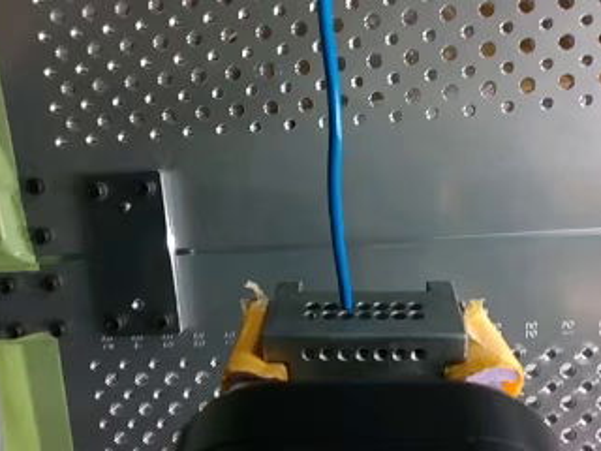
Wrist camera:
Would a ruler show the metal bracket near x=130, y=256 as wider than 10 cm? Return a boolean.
false
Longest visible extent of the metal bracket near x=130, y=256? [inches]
About 3.8 in, I think.
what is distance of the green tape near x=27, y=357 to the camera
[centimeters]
That's 36.6 cm.
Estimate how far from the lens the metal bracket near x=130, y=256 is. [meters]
Its depth is about 0.343 m.
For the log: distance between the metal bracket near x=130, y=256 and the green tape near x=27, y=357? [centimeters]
Looks like 10.3 cm.
